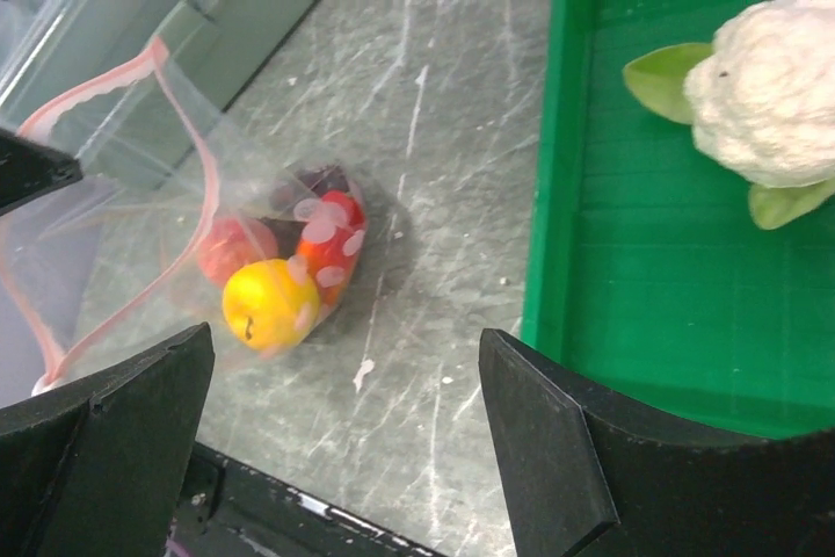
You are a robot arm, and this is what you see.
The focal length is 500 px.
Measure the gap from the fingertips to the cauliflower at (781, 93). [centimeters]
29.1
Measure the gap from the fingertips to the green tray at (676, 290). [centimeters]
29.9
